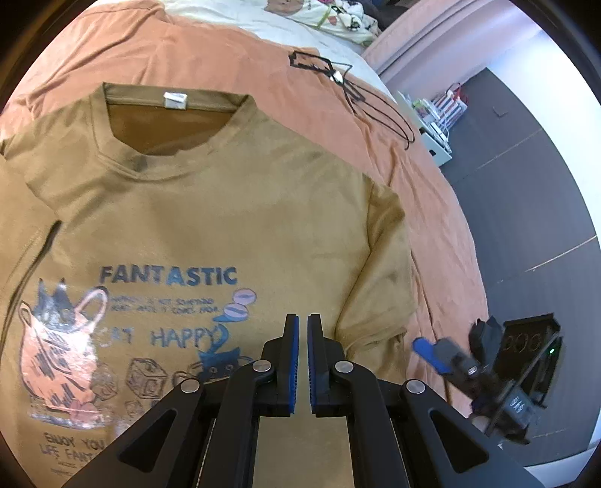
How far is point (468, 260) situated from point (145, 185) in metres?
0.619

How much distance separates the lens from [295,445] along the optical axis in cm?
13.8

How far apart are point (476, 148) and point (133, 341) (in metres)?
1.733

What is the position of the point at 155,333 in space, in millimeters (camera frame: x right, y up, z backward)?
(-97, -49, -126)

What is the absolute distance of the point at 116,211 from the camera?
133 mm

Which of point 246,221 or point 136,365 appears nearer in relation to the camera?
point 136,365

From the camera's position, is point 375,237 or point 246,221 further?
point 375,237

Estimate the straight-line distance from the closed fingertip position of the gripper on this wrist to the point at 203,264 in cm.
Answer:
8.6

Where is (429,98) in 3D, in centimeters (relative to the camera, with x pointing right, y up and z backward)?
(84.8, 107.5, -107.2)

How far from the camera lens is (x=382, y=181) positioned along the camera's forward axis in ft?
1.057

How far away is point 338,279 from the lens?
223 millimetres

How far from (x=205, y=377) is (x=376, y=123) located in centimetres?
51.4

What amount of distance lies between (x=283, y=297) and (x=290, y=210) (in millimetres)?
85

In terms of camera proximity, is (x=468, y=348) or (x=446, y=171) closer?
(x=468, y=348)

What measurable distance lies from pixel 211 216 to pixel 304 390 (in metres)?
0.159

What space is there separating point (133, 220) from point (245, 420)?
161 mm

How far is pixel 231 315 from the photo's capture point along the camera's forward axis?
16.1 cm

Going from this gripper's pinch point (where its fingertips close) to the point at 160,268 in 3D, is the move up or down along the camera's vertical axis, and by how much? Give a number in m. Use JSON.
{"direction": "up", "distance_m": 0.029}

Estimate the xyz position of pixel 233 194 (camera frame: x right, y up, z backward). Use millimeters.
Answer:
(-60, 59, -192)

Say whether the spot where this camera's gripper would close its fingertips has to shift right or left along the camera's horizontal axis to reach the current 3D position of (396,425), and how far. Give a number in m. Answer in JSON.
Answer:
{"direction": "right", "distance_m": 0.033}

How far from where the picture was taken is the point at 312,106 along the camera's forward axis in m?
0.294

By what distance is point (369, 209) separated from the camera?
0.923 ft

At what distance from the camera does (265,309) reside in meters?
0.176

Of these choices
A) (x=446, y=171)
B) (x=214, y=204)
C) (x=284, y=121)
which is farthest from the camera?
(x=446, y=171)

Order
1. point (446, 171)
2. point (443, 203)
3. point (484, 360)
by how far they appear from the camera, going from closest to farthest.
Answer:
point (484, 360) < point (443, 203) < point (446, 171)

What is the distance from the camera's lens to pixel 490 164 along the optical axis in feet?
3.230

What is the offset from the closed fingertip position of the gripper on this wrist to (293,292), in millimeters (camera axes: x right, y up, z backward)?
(-7, 8, -63)
